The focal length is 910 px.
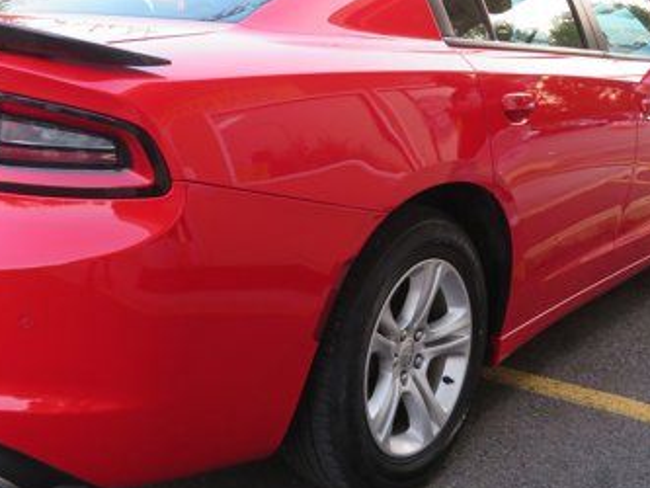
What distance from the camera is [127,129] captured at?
5.39 ft

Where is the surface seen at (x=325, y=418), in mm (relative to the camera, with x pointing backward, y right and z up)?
(-2148, -2, -402)

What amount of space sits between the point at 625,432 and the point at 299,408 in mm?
1262

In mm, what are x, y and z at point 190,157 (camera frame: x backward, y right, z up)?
(-1673, -251, 162)

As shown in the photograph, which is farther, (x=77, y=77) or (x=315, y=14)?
(x=315, y=14)

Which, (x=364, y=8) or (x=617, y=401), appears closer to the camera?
(x=364, y=8)

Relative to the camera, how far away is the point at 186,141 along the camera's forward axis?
1673 mm

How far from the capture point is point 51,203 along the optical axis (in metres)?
1.65

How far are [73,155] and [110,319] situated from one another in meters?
0.31

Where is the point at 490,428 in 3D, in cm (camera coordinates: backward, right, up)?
(-290, 51, -56)

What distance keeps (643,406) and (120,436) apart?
199cm

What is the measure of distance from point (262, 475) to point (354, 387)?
571mm

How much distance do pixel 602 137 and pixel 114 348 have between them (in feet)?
6.25

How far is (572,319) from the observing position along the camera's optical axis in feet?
12.7

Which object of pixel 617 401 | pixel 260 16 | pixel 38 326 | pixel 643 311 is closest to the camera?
pixel 38 326

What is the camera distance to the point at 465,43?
248cm

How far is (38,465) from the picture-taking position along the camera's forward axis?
1.72 m

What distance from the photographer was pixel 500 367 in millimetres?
3386

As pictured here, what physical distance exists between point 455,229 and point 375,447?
0.60 meters

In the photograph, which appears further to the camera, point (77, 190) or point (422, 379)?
point (422, 379)

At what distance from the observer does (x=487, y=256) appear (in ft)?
8.80

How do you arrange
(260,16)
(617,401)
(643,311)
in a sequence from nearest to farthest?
1. (260,16)
2. (617,401)
3. (643,311)

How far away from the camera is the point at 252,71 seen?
1855 mm
